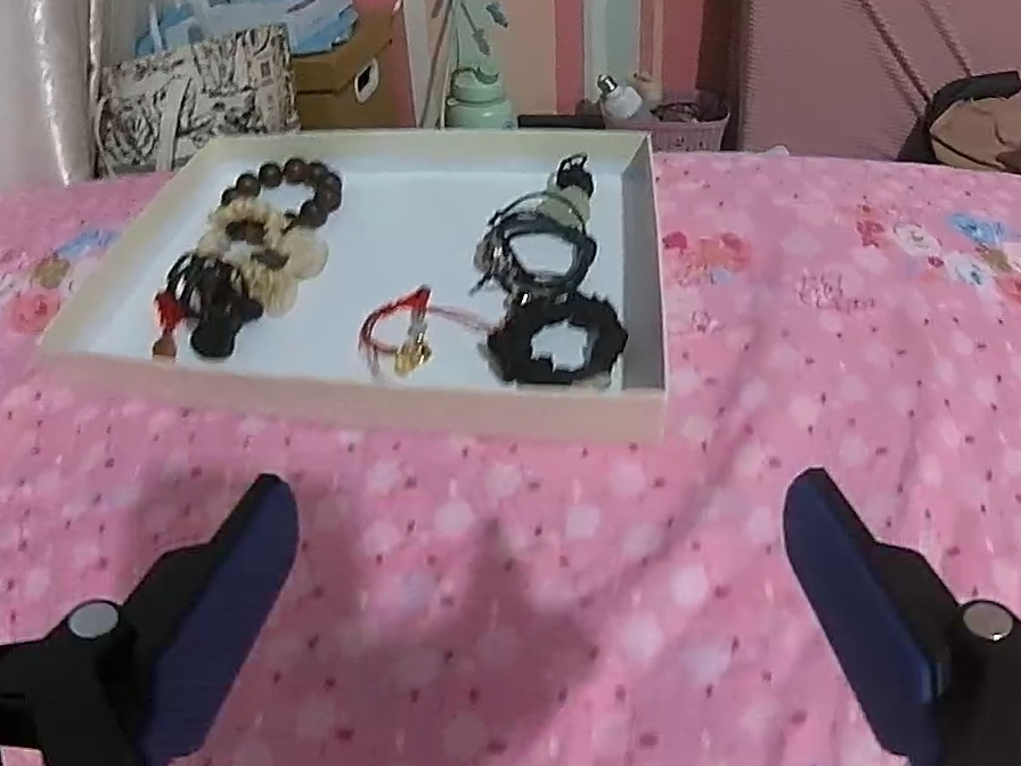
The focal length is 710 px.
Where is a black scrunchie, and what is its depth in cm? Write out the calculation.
Position in the image: (512, 343)
Edges: (488, 348), (626, 331)
Span in the image = √((626 - 488)² + (348 - 331)²) = 139 px
Physical span ≈ 6.8 cm
Depth = focal length · physical span / span in the image = 710 · 6.8 / 139 = 34.7 cm
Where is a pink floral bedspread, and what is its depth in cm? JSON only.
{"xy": [544, 719], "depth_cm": 20.5}
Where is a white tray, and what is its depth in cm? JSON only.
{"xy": [423, 195], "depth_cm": 47.5}
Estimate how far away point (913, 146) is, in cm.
97.0
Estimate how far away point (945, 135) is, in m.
0.91
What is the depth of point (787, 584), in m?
0.24
